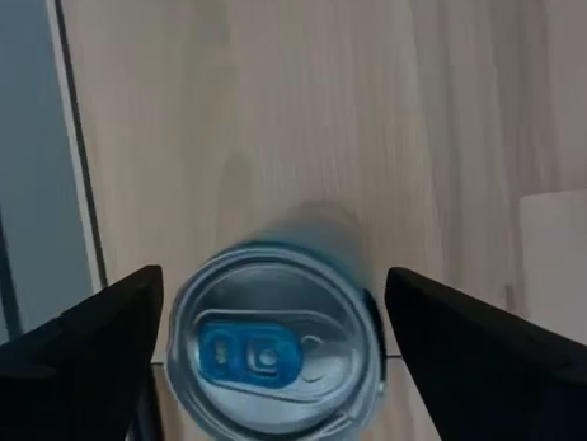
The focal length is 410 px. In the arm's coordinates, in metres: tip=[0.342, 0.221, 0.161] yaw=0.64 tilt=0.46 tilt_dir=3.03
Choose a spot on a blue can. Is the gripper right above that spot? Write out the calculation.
Blue can: pixel (276, 343)
Where the gripper would land: (279, 288)
Error right in the image ≈ 0.005 m
Error up in the image ≈ -0.007 m
Image right, in the arm's axes = (cos(yaw), sin(yaw)) = (cos(0.64), sin(0.64)) = (0.802, 0.597)
Image up, in the arm's axes = (-sin(yaw), cos(yaw)) = (-0.597, 0.802)
Move = error right × image right + error up × image up = 0.005 × (0.802, 0.597) + (-0.007) × (-0.597, 0.802) = (0.008, -0.003) m
New position = tip + move = (0.342, 0.221) + (0.008, -0.003) = (0.350, 0.218) m
Distance to move = √(0.008² + (-0.003)²) = 0.009 m
Lined up (within 0.02 m)? 0.009 < 0.02, so yes
